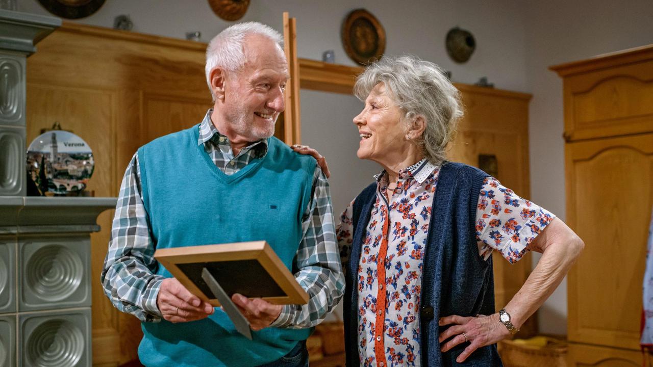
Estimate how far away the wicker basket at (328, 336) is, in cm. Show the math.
Edge pixels: (330, 321), (330, 355)
Physical size ~ 23.6 cm
Apparent size = 355 - 321 = 34 px
Focal length ~ 660 px
Depth = focal length * physical size / apparent size = 660 * 23.6 / 34 = 458.1 cm
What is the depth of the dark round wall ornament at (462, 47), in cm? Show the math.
Edge pixels: (460, 27), (460, 64)
Physical size ~ 31.7 cm
Apparent size = 64 - 27 = 37 px
Depth = focal length * physical size / apparent size = 660 * 31.7 / 37 = 565.5 cm
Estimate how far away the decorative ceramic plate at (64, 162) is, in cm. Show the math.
Edge pixels: (26, 162), (94, 162)
Physical size ~ 27.8 cm
Apparent size = 94 - 26 = 68 px
Depth = focal length * physical size / apparent size = 660 * 27.8 / 68 = 269.8 cm
